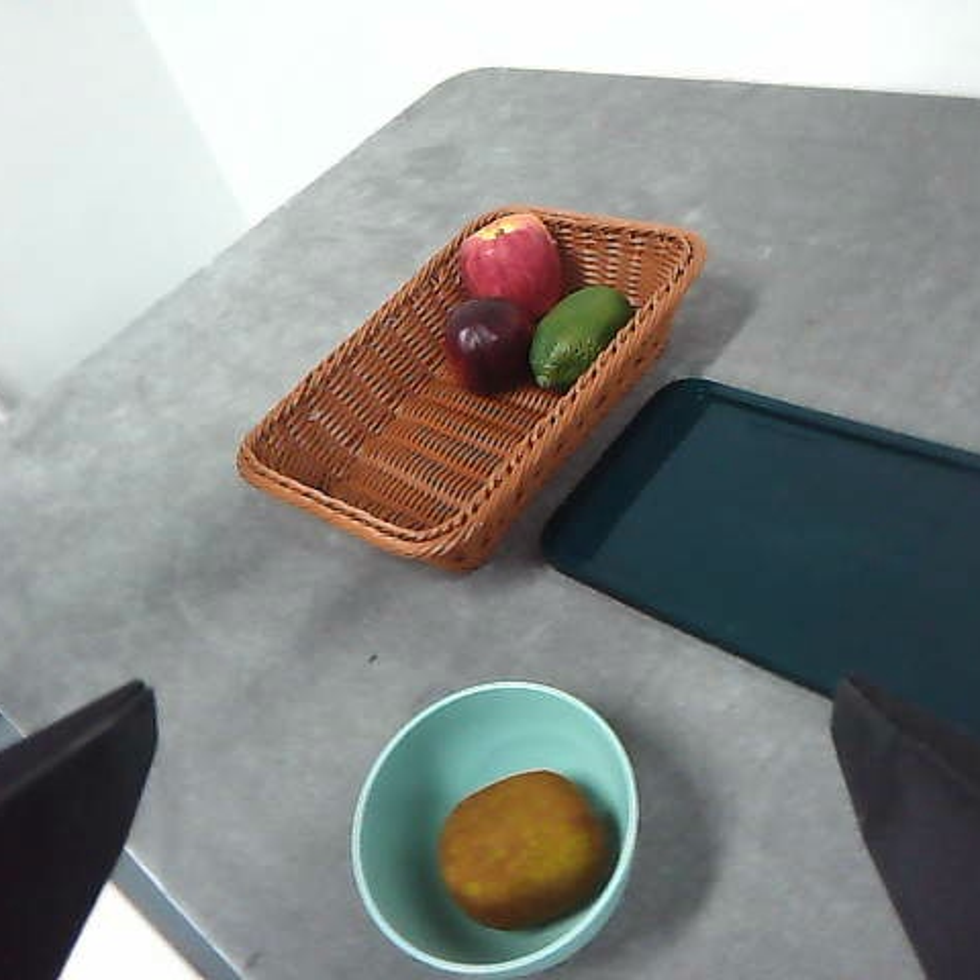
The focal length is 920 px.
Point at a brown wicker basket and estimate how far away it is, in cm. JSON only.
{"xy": [417, 439], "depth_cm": 61.8}
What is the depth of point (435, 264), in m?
0.649
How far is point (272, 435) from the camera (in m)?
0.590
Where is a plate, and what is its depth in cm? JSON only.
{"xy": [846, 542], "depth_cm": 47.6}
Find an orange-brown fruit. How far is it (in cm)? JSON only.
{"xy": [525, 850], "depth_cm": 37.6}
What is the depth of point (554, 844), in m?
0.376
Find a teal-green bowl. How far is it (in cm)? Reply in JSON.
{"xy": [437, 768], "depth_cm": 42.3}
